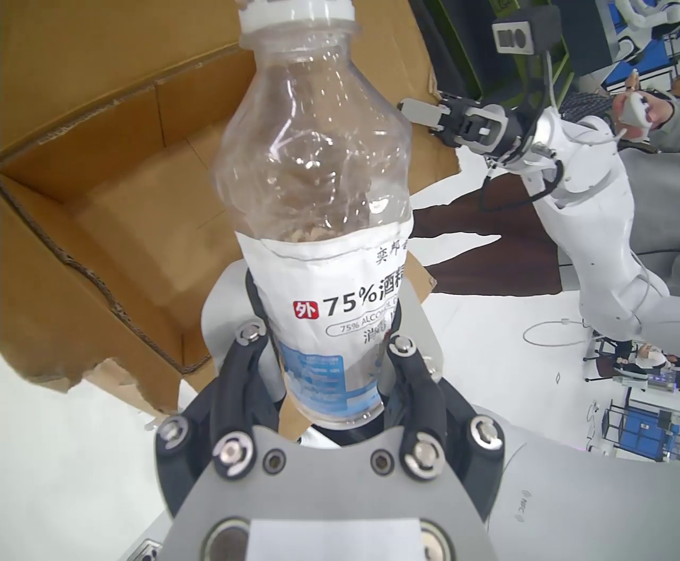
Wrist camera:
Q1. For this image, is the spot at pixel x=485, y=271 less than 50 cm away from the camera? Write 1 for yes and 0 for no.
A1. 0

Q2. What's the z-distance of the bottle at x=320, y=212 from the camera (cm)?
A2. 6.5 cm, roughly.

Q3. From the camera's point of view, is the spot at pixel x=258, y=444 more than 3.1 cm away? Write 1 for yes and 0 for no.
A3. 1

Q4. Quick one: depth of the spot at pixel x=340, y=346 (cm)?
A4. About 9.1 cm.

